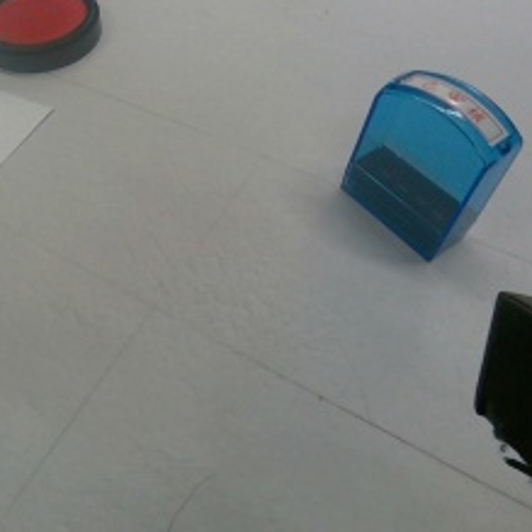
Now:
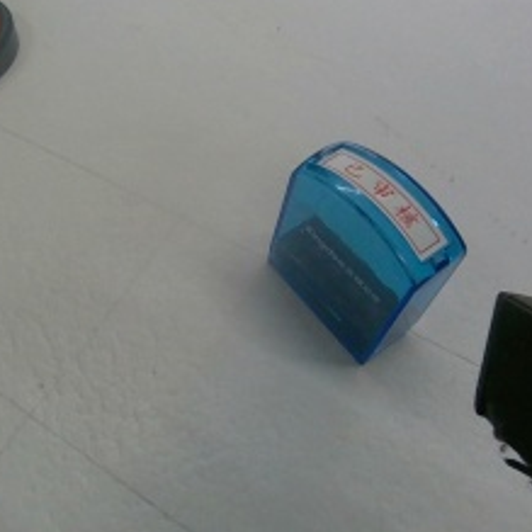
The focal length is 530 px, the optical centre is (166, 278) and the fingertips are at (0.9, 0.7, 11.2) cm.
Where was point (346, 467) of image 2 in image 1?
[426, 336]
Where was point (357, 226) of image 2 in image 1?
[435, 126]
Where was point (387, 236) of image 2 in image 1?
[463, 129]
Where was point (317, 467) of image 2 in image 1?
[401, 337]
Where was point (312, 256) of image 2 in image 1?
[384, 172]
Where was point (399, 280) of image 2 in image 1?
[470, 167]
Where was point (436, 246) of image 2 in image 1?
[500, 137]
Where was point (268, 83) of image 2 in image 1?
[323, 53]
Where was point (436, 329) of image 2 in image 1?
[489, 234]
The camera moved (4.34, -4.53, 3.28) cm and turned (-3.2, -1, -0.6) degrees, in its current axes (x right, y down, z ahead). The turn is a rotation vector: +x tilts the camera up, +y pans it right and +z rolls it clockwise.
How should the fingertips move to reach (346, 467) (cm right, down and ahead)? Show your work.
Match in image 1: (426, 336)
Lens distortion: small
Corrected for the turn = (426, 336) rotated by (3.2, 1, 0.6) degrees = (436, 309)
Shift in y = 309 - 467 = -158 px
Pixels from centre = 309 - 278 = 31 px
Depth = (focal length * move down - pixels from centre * move ahead) / shift = (530 * (-4.53) - 31 * 3.28) / (-158) = (-2400.9 - 101.68) / (-158) = -2502.58 / (-158) = 15.8 cm
Right of the camera = (x - centre x) * depth / focal length = (346 - 166) * 15.8 / 530 = 5.4 cm
Down from the camera = (y - centre y) * depth / focal length = (467 - 278) * 15.8 / 530 = 5.6 cm
Offset = (right, down, depth) - fingertips = (5.4, 5.6, 15.8) - (0.9, 0.7, 11.2) = (4.5, 4.9, 4.6) cm
If I closed now, would that point be between the fingertips? no
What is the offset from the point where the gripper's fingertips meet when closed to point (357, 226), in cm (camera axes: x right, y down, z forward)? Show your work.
Match in image 1: (435, 126)
Lens distortion: small
Corrected for the turn = (435, 126) rotated by (3.2, 1, 0.6) degrees = (453, 95)
Shift in y = 95 - 226 = -131 px
Pixels from centre = 95 - 278 = -183 px
Depth = (focal length * move down - pixels from centre * move ahead) / shift = (530 * (-4.53) - (-183) * 3.28) / (-131) = (-2400.9 - (-600.24)) / (-131) = -1800.66 / (-131) = 13.7 cm
Right of the camera = (x - centre x) * depth / focal length = (357 - 166) * 13.7 / 530 = 4.9 cm
Down from the camera = (y - centre y) * depth / focal length = (226 - 278) * 13.7 / 530 = -1.3 cm
Offset = (right, down, depth) - fingertips = (4.9, -1.3, 13.7) - (0.9, 0.7, 11.2) = (4.0, -2.0, 2.5) cm
If I closed now, would that point be between the fingertips? no
